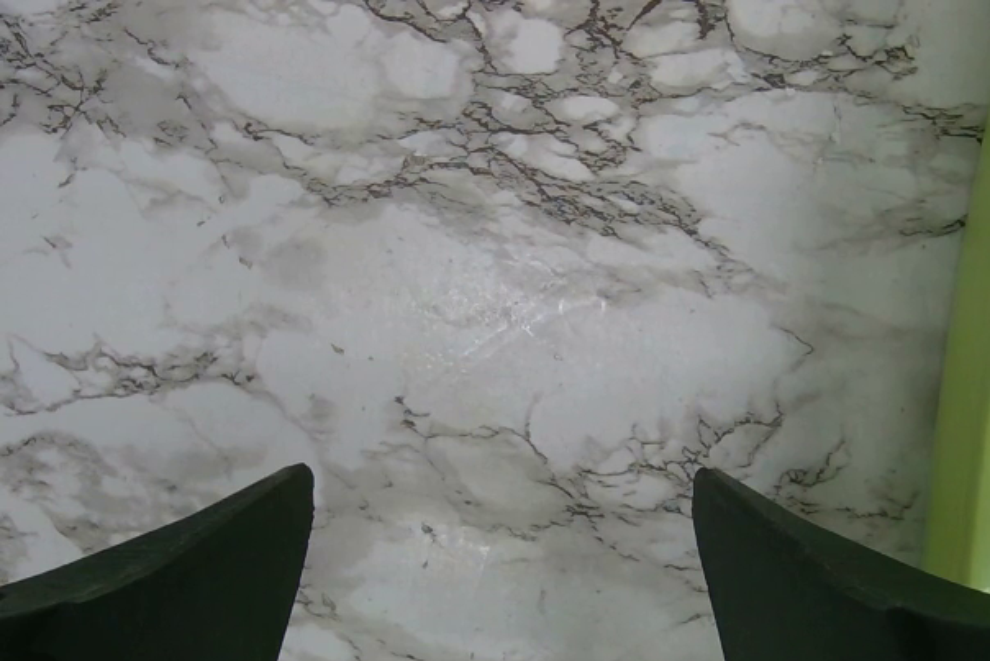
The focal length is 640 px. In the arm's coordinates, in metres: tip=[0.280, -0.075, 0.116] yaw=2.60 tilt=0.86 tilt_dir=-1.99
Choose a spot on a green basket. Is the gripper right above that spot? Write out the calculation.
Green basket: pixel (989, 512)
Where the gripper would land: (548, 444)
Gap right in the picture ≈ 0.117 m
Gap up in the picture ≈ -0.008 m
Picture right, in the arm's axes = (cos(yaw), sin(yaw)) = (cos(2.60), sin(2.60)) = (-0.857, 0.516)
Picture up, in the arm's axes = (-sin(yaw), cos(yaw)) = (-0.516, -0.857)
Move = gap right * picture right + gap up * picture up = 0.117 * (-0.857, 0.516) + (-0.008) * (-0.516, -0.857) = (-0.096, 0.067) m
New position = tip + move = (0.280, -0.075) + (-0.096, 0.067) = (0.184, -0.008) m
Length of the move = sqrt((-0.096)^2 + 0.067^2) = 0.117 m
Lined up (within 0.02 m)? 0.117 >= 0.02, so no
